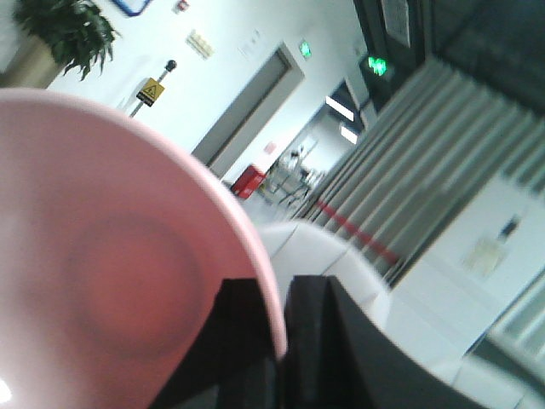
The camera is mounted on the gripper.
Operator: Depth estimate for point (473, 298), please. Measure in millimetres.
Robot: ~2586 millimetres
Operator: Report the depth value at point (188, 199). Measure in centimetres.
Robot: ~13.3 centimetres
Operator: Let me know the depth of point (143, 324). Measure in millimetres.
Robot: ~152 millimetres
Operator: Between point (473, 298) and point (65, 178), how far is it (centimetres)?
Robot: ~285.4 centimetres
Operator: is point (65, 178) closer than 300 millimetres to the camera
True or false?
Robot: true
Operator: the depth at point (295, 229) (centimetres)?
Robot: ~116.8 centimetres
